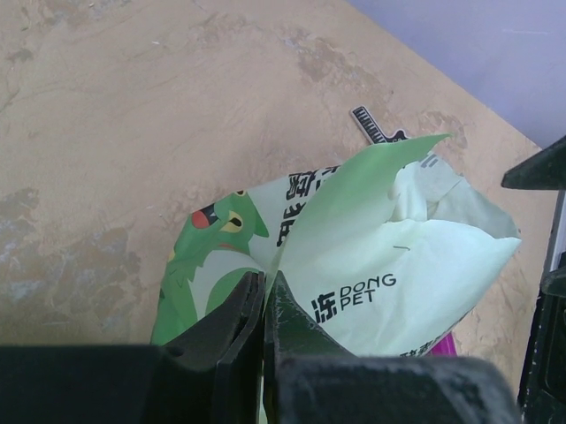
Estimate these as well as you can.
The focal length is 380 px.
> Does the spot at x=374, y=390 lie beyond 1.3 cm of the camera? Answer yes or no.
Yes.
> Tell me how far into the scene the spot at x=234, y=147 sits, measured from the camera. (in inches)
16.4
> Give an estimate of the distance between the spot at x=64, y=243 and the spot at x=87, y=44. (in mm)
226
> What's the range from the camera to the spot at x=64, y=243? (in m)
0.325
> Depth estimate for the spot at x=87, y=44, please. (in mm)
410
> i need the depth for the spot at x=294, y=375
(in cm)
3.1
